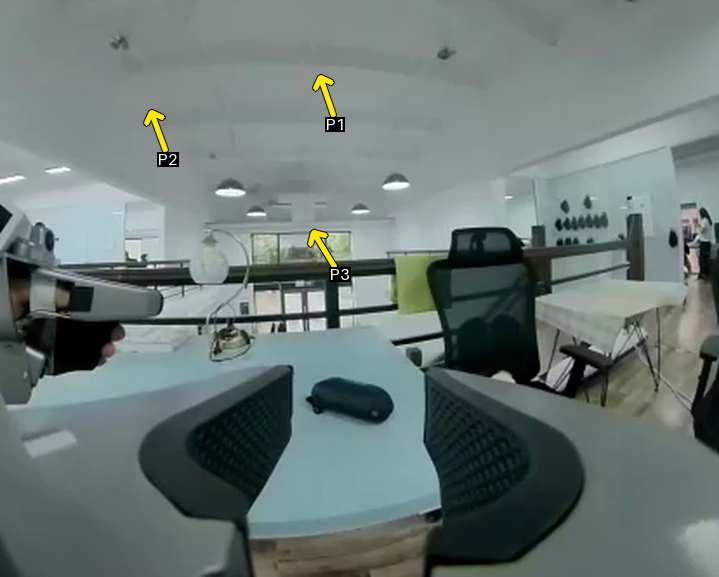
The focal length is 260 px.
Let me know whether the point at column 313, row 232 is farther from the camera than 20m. no
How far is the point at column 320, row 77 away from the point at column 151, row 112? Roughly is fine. approximately 2.8m
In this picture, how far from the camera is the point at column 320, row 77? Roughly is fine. approximately 2.9m
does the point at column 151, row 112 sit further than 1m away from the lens yes
